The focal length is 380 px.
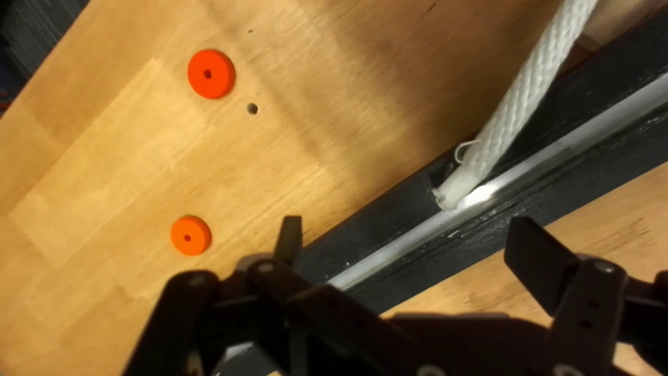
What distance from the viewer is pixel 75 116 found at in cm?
35.5

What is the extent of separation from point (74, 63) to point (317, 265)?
0.28 m

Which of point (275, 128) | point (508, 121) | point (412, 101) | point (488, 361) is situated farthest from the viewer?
point (275, 128)

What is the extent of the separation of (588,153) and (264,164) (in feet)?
0.75

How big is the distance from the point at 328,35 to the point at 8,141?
34.5cm

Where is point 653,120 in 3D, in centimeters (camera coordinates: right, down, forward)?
(16.5, -3.6, 20.0)

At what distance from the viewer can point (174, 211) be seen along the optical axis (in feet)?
1.18

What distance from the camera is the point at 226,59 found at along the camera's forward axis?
29.8 centimetres

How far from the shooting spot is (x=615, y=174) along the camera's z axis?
0.21m

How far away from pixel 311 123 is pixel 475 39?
130 mm

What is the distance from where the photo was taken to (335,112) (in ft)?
0.96

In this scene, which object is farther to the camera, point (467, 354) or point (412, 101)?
point (412, 101)

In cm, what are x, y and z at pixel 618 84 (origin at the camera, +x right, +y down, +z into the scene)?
(14.7, -5.5, 19.9)

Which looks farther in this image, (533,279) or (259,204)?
(259,204)

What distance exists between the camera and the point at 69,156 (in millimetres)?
370

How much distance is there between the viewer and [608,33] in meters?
0.21

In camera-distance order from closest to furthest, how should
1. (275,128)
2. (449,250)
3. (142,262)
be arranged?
1. (449,250)
2. (275,128)
3. (142,262)

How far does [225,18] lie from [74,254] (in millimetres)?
300

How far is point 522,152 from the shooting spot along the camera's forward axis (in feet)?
0.72

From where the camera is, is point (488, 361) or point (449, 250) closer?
point (488, 361)

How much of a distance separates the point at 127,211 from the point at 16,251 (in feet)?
0.56

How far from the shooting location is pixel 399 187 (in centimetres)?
24.2

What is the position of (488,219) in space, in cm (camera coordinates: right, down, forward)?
(9.4, 1.8, 23.6)
